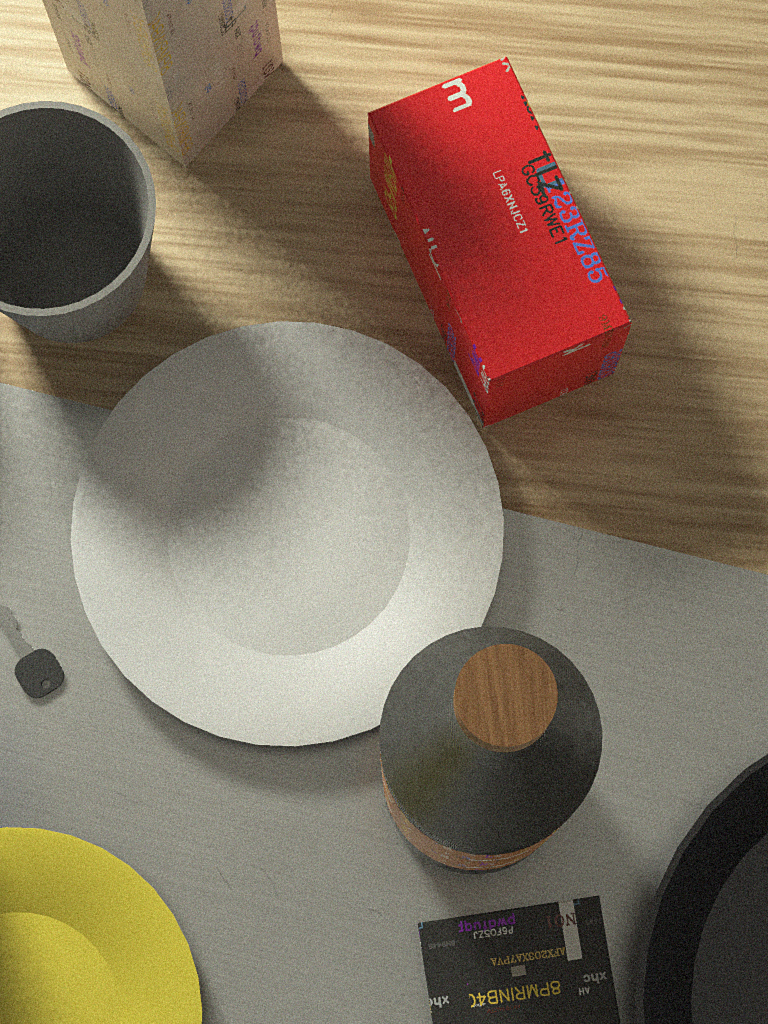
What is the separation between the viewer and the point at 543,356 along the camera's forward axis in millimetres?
908

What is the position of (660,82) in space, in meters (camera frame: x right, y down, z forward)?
(0.124, -0.193, 1.014)

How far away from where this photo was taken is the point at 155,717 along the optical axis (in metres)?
0.958

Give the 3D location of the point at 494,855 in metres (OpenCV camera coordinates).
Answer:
(0.039, 0.121, 0.798)

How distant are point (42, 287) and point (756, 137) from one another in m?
0.324

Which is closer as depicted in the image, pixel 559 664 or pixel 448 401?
pixel 559 664

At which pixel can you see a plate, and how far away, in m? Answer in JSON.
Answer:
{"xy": [283, 530], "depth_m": 0.970}

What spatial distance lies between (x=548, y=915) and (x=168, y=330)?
0.302 metres

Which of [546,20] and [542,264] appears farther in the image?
[546,20]

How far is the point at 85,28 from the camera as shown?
3.053ft

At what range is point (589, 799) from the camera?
95.0cm

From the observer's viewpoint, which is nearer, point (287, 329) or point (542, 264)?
point (542, 264)

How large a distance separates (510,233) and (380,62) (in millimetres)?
143

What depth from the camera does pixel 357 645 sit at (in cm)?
95.8

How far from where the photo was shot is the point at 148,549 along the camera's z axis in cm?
96.5

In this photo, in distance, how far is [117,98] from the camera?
3.255 ft

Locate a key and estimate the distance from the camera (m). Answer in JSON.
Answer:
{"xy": [31, 660], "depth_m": 0.960}

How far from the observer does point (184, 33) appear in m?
0.894

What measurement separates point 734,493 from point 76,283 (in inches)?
11.86
